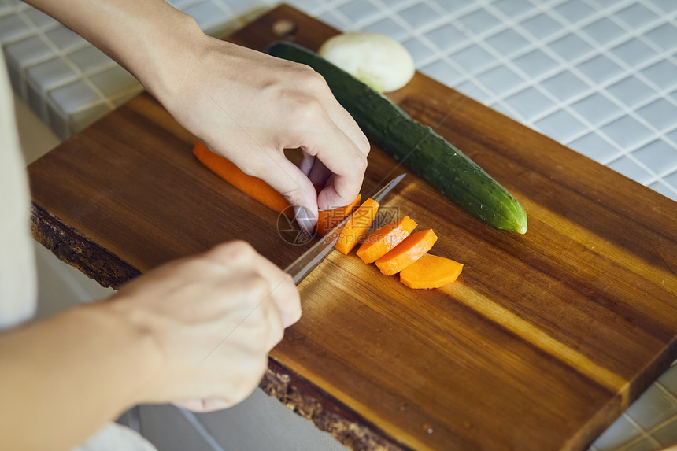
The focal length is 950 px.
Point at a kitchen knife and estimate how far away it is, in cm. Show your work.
Position in the image: (330, 240)
Edges: (292, 276), (405, 174)
Size in pixels = √((405 - 292)² + (276 - 174)²) = 152 px
Real size ≈ 8.9 cm
Distance = focal length × real size / size in pixels = 950 × 8.9 / 152 = 55.6 cm
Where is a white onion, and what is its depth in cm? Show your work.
Position in the image: (371, 59)
Edges: (323, 43), (413, 74)
Size in pixels = √((413 - 323)² + (74 - 43)²) = 95 px
Real size ≈ 6.6 cm
Distance = focal length × real size / size in pixels = 950 × 6.6 / 95 = 66.0 cm
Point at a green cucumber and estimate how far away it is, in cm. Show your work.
Position in the image: (415, 146)
Edges: (280, 42), (526, 231)
Size in pixels = √((526 - 280)² + (231 - 42)²) = 310 px
Real size ≈ 19.7 cm
Distance = focal length × real size / size in pixels = 950 × 19.7 / 310 = 60.4 cm
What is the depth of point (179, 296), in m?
0.45
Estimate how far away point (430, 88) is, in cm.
66.9
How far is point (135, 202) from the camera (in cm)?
58.7
